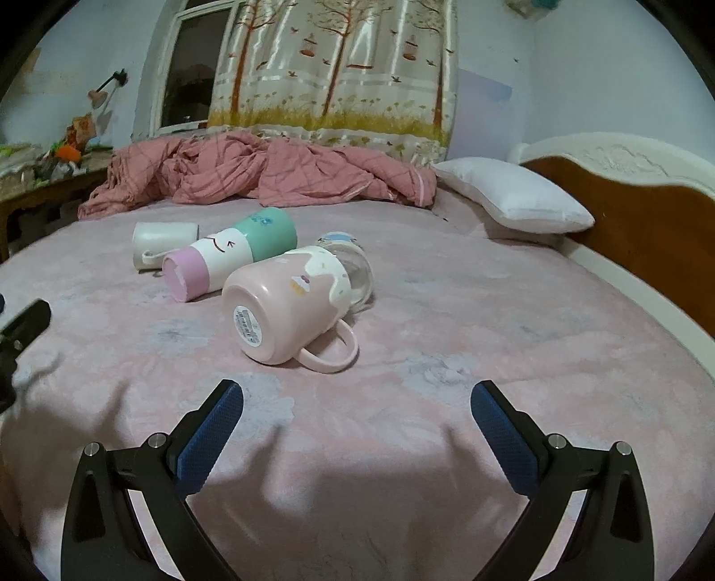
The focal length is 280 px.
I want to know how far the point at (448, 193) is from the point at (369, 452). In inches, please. The vector from the point at (448, 193) to the point at (369, 452) has a length of 45.0 inches.
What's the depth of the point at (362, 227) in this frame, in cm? From where the picture was taken, the point at (362, 227) is about 68.1 centimeters away.
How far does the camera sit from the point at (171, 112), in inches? The point at (171, 112) appears at a camera distance of 44.7 inches.
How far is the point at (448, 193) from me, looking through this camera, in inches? The point at (448, 193) appears at a camera distance of 42.1 inches.
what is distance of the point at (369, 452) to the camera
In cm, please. The estimated depth of the point at (369, 452) from the camera is 14.9 centimeters.
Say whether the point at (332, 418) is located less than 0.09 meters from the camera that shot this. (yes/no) No.
